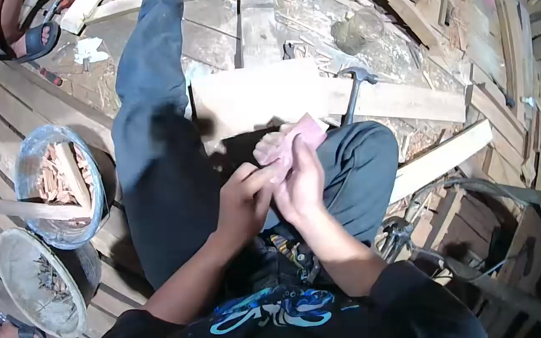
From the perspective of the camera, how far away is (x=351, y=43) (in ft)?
2.263

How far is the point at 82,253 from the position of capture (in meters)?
0.471

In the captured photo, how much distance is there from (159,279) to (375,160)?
18.40 inches

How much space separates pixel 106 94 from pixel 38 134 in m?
0.327

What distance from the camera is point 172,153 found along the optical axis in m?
0.366

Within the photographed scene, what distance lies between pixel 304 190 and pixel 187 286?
8.68 inches

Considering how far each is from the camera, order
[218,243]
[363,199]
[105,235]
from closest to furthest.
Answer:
[218,243] → [363,199] → [105,235]

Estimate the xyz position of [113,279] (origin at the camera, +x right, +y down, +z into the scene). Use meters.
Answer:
(-0.423, 0.319, 0.564)

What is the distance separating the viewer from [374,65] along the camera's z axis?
73.7 cm

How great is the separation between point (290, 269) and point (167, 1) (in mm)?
660

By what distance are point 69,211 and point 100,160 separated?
0.162m

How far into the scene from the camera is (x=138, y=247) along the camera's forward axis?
0.404 m

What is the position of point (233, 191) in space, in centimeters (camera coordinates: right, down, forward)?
(-5.0, 3.0, 34.3)

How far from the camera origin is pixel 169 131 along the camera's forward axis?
0.368 metres

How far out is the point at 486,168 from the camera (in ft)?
2.559

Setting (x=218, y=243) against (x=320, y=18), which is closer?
(x=218, y=243)

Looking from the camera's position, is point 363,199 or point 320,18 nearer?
point 363,199

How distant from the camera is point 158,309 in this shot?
330mm

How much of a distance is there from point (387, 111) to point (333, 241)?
0.548 meters

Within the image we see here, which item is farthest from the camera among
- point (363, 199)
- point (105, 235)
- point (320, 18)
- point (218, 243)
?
point (320, 18)

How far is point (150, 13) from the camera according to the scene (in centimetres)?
46.7

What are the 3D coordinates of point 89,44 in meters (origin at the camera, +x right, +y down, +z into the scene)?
(-0.573, -0.380, 0.589)

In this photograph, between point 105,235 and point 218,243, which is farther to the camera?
point 105,235
